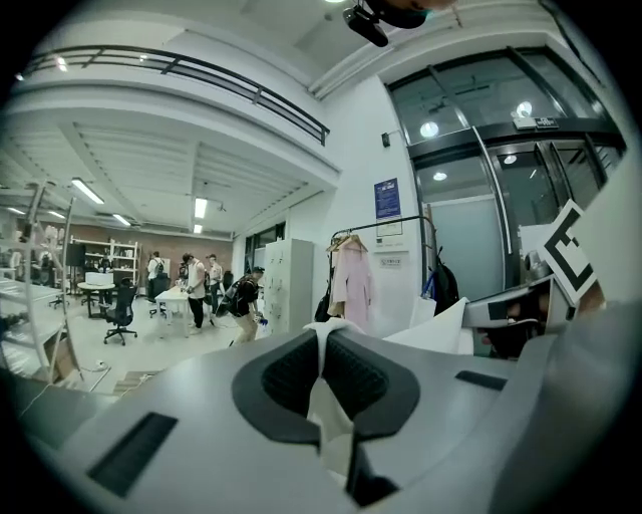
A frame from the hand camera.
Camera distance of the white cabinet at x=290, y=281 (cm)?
218.1 centimetres
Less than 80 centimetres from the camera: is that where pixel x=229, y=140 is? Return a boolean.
False
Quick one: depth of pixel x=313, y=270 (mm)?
2493 millimetres
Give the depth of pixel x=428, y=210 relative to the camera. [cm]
123.5 centimetres
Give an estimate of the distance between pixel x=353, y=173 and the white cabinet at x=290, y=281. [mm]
1852 millimetres
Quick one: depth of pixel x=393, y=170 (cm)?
161.5 centimetres
